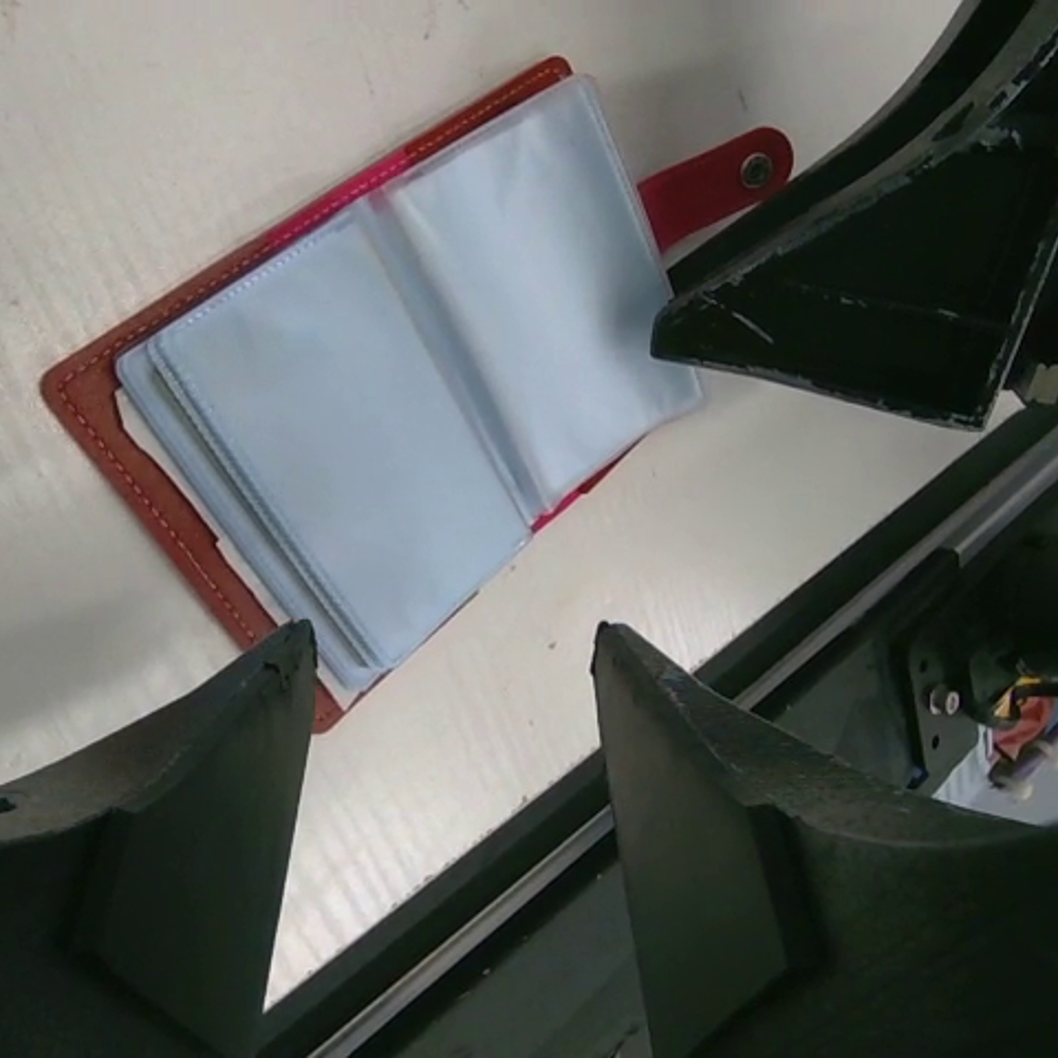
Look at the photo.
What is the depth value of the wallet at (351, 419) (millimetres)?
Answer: 199 mm
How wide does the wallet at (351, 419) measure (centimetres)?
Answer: 9.8 cm
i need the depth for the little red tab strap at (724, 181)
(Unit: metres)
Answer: 0.254 m
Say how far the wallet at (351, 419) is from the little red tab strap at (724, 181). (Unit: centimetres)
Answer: 14.1 cm
